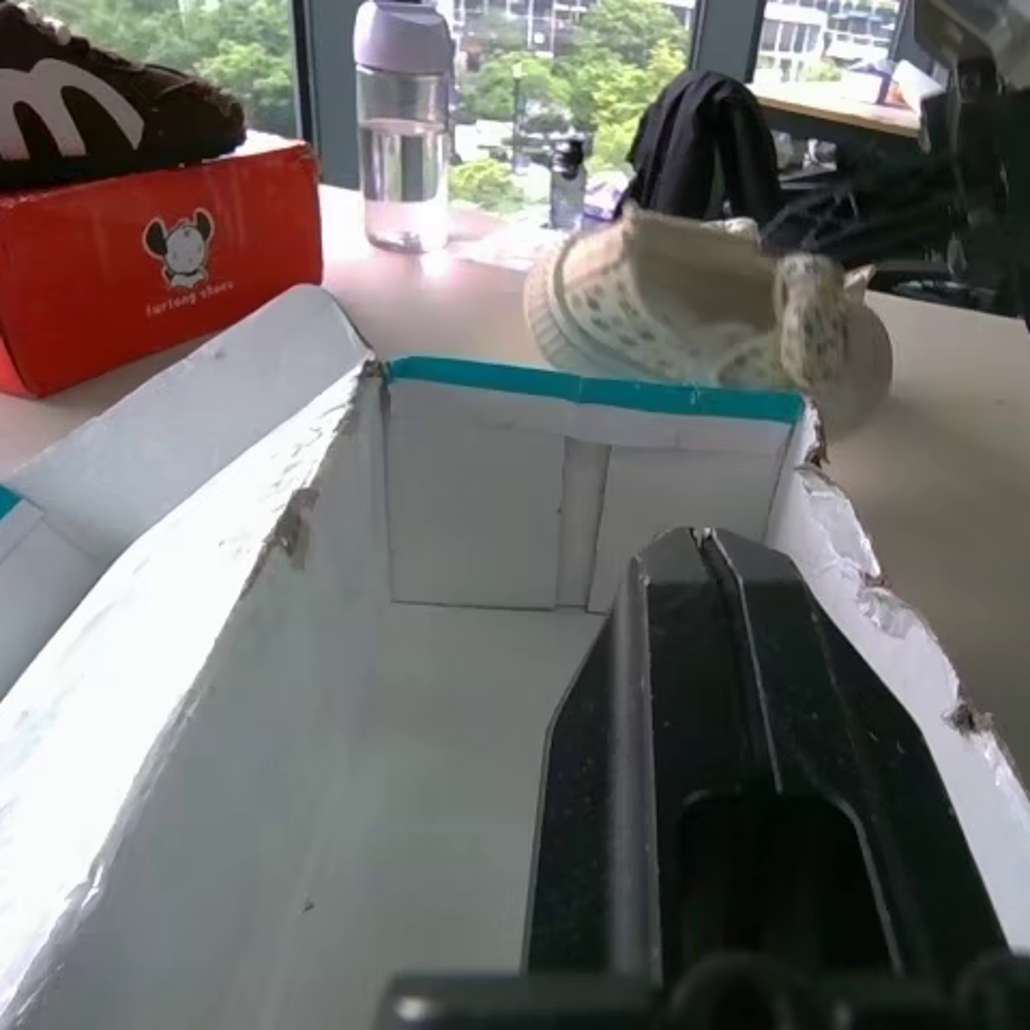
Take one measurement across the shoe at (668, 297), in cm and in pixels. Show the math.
Physical span ≈ 14.3 cm
Edges: (533, 269), (890, 344)
Apparent span = √((890 − 533)² + (344 − 269)²) = 365 px
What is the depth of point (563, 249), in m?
0.329
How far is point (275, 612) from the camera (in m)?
0.148
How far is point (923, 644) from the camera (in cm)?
15.0
